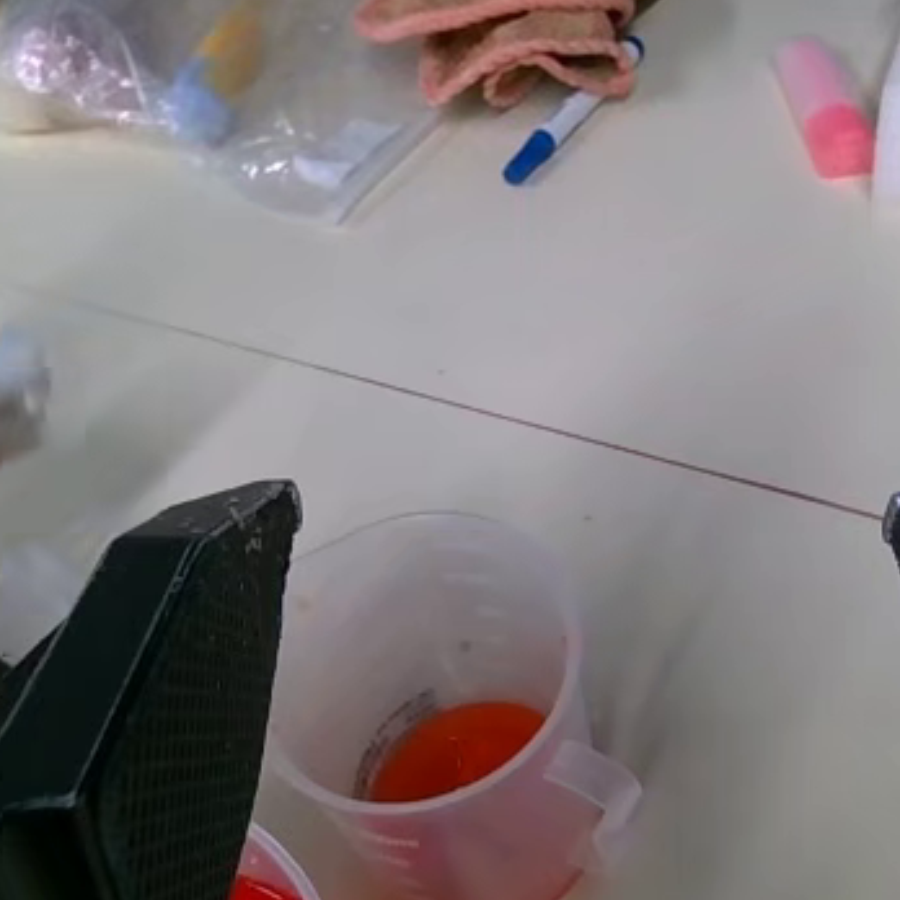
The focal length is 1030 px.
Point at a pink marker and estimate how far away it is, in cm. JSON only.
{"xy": [823, 102], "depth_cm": 46.0}
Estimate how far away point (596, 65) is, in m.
0.51
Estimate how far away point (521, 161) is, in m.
0.49
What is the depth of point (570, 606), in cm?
25.3
